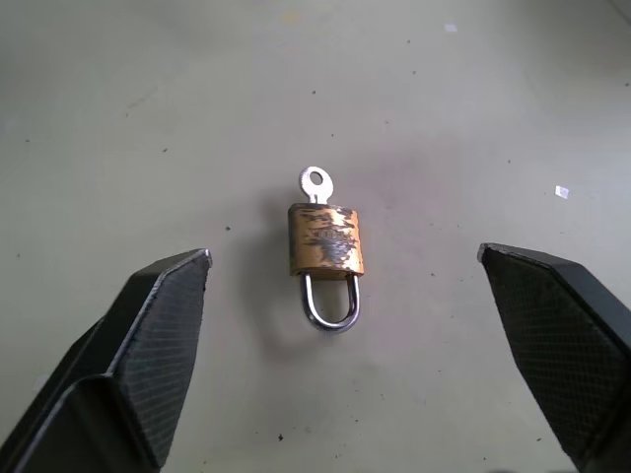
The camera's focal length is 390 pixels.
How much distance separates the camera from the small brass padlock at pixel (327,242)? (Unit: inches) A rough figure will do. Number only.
5

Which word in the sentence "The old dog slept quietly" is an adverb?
The adverb is "quietly", because it tells how the dog slept.

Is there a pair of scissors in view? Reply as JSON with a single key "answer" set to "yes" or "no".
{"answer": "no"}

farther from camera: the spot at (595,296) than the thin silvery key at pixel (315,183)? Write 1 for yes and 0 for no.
0

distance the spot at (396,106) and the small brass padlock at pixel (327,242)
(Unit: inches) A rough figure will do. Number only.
3

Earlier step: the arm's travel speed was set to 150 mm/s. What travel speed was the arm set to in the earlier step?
The arm's travel speed was set to 150 mm/s.

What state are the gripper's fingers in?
Open, spread wide apart

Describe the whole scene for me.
A worn brass padlock with a key in it lies on a plain grey surface dotted with small dark specks. Two black gripper fingers reach in from the lower left and lower right, one on each side of the padlock, but neither touches it.

